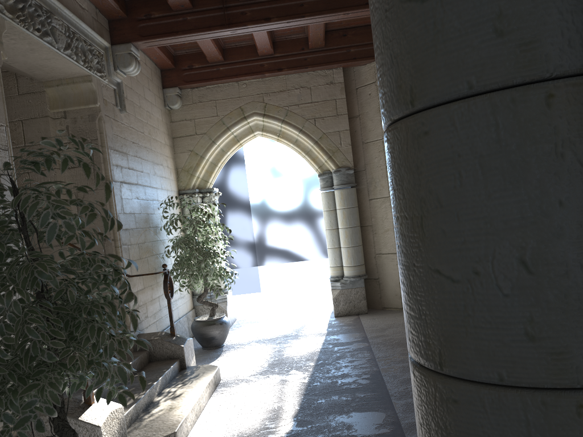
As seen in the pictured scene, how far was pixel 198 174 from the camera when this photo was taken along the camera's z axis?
6.15m

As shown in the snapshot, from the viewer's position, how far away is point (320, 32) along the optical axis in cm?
532

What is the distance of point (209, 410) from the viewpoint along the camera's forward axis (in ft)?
11.2

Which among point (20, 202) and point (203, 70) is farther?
point (203, 70)

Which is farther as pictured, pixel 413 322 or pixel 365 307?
pixel 365 307

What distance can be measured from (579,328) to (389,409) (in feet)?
9.44

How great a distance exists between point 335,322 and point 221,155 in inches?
97.1

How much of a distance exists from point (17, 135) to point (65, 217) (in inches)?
105

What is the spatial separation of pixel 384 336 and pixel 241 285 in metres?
7.73

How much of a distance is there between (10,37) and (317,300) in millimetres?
5282

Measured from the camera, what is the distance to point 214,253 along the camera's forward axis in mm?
4880

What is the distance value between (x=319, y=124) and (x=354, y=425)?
3.94m

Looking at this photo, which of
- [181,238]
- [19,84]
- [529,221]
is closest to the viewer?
[529,221]

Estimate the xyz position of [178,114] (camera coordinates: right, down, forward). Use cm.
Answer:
(-136, -154, 607)

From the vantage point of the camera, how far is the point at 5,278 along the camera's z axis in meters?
1.87

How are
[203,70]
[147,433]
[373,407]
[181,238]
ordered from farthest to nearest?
1. [203,70]
2. [181,238]
3. [373,407]
4. [147,433]

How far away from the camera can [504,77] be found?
1.24ft

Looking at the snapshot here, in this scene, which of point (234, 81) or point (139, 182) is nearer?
point (139, 182)

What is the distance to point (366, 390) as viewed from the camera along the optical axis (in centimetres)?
345

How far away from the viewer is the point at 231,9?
14.3ft

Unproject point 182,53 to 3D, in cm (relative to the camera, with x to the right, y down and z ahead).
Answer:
(-127, -220, 589)

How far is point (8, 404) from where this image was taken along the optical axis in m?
1.65

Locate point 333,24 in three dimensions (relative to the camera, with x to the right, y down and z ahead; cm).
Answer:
(47, -243, 562)
